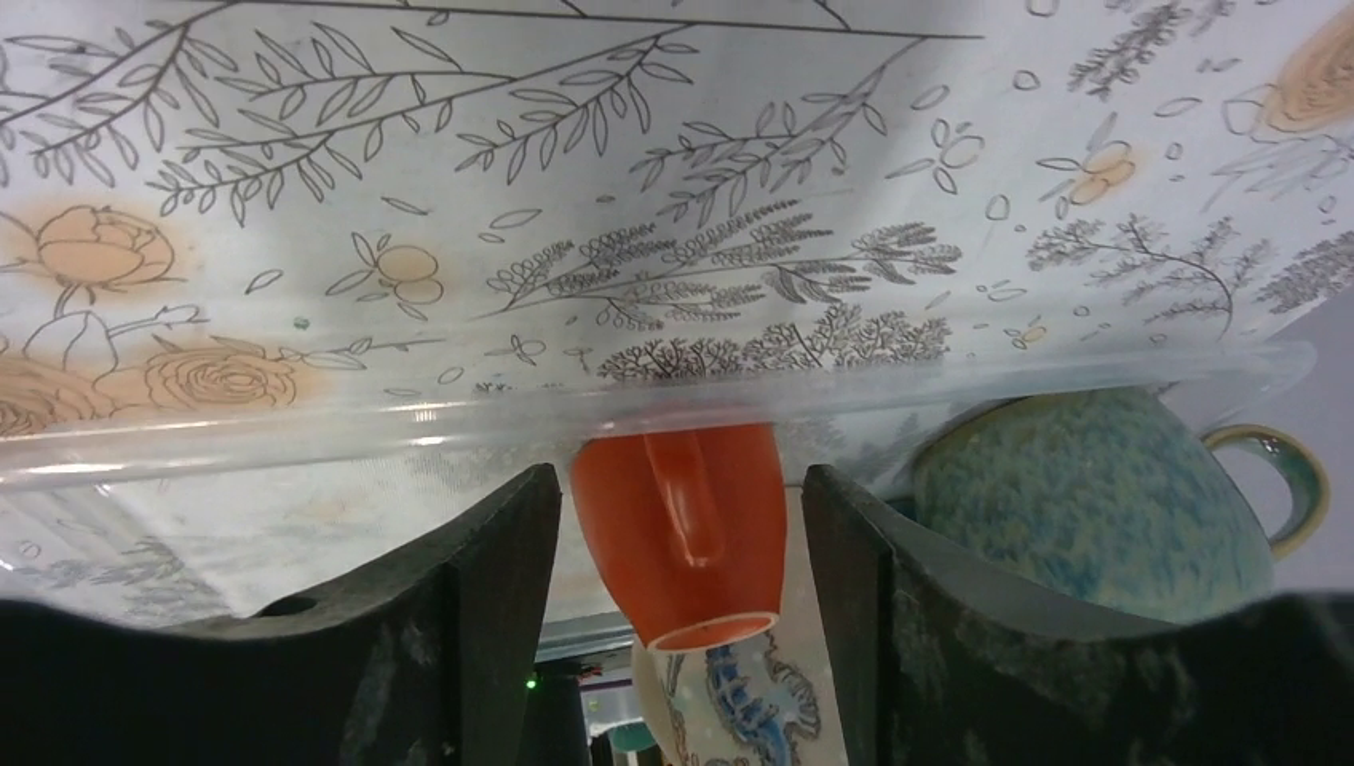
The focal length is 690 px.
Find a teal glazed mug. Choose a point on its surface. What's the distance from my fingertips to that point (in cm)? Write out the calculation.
Where the fingertips would meet: pixel (679, 475), depth ~ 14.9 cm
Teal glazed mug: pixel (1073, 485), depth ~ 21.6 cm
Ahead = object depth - fingertip depth = 21.6 - 14.9 = 6.7 cm
Right of the fingertips ~ 12.4 cm
Down from the fingertips ~ 1.2 cm
Distance = sqrt(ahead**2 + right**2 + down**2) = sqrt(6.7**2 + 12.4**2 + 1.2**2) = 14.1 cm
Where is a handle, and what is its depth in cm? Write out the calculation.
Location: (674, 447)
Edges: (667, 432), (711, 564)
Size in pixels = sqrt((711 - 667)**2 + (564 - 432)**2) = 139 px
Real size ~ 3.5 cm
Depth = focal length * real size / size in pixels = 690 * 3.5 / 139 = 17.4 cm
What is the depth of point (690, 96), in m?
0.107
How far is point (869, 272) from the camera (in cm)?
15.9
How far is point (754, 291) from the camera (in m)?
0.155
